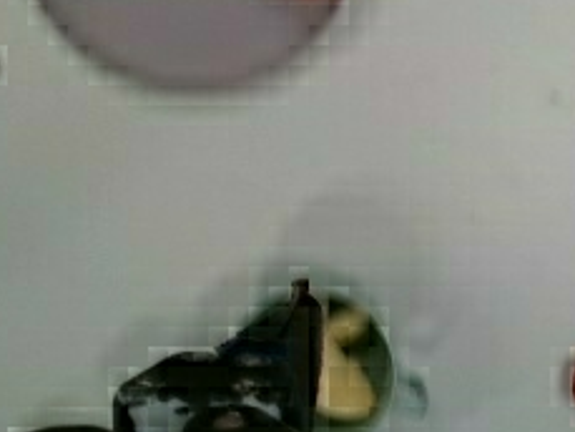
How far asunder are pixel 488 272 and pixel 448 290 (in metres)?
0.03

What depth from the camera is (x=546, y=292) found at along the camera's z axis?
23.22 inches

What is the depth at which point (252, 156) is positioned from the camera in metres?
0.61

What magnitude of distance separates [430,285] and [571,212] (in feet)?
0.40

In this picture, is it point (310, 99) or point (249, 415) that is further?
point (310, 99)

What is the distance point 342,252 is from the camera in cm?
60.4

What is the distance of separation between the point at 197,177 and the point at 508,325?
0.27 m

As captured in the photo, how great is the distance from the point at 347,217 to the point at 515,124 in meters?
0.15

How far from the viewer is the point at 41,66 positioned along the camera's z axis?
1.895ft

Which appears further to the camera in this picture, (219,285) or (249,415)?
(219,285)

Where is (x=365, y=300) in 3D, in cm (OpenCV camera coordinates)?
(6.1, 6.5, 60.2)

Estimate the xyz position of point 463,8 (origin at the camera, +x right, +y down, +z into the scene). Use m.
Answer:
(0.137, -0.161, 0.589)

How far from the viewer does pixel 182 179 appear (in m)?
0.61

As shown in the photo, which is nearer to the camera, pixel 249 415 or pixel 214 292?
pixel 249 415

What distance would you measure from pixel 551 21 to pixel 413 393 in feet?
1.01

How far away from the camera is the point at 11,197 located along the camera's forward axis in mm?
599

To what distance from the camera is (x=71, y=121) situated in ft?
1.92

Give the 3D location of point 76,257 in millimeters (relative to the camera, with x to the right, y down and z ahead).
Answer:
(-162, 31, 617)

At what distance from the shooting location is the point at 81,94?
22.79 inches

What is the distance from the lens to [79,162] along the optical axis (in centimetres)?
59.5

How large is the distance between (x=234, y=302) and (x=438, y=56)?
248 mm
